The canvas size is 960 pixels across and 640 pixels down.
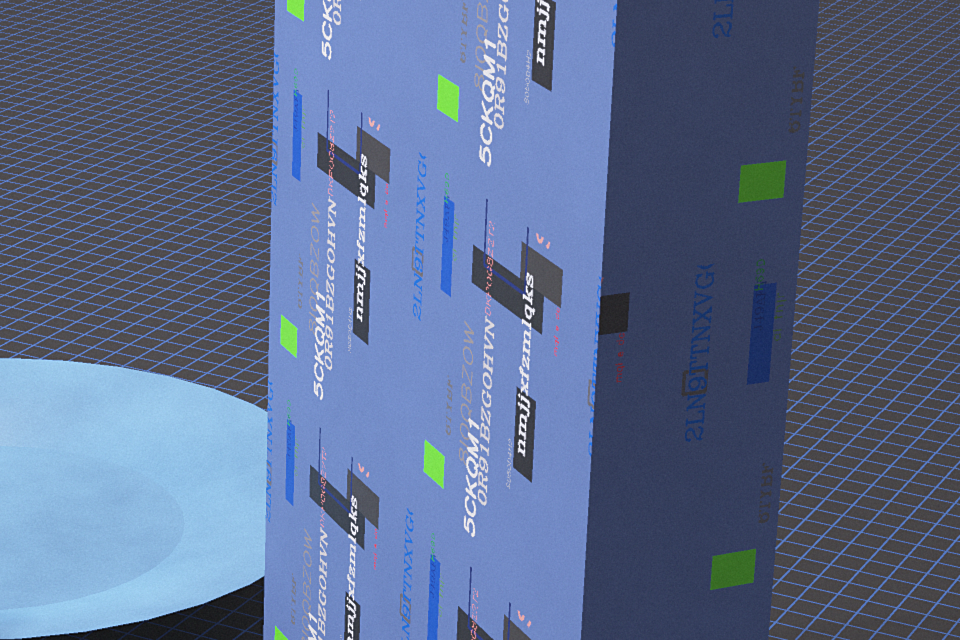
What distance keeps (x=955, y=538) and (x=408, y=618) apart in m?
0.312

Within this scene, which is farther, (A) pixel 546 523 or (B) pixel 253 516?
(B) pixel 253 516

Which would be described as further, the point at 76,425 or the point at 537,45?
the point at 76,425

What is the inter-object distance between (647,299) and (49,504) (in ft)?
1.342

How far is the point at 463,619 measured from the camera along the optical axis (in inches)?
32.51

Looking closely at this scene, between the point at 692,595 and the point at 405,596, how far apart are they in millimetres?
112

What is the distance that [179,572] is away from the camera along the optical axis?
103.6 centimetres

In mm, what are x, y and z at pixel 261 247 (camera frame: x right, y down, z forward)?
(-95, -31, 1369)

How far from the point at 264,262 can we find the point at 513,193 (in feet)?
1.941

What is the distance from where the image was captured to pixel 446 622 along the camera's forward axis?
836 mm

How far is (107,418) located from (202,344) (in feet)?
0.361

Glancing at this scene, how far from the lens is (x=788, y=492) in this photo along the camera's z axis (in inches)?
44.95

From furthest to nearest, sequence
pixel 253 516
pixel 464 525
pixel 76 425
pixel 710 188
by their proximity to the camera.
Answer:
1. pixel 76 425
2. pixel 253 516
3. pixel 464 525
4. pixel 710 188

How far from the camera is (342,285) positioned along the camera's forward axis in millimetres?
874

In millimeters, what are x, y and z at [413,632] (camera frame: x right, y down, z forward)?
(-18, 85, 857)

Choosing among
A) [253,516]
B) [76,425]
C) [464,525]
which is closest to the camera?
[464,525]

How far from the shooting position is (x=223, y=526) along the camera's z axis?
107.3 centimetres

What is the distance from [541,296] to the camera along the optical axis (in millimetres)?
761

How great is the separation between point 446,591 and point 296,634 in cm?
11.6

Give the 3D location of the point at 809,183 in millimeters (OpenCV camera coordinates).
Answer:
(155, -64, 1486)

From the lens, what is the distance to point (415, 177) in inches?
32.30

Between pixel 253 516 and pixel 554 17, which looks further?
pixel 253 516

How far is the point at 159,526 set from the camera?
1.082 metres
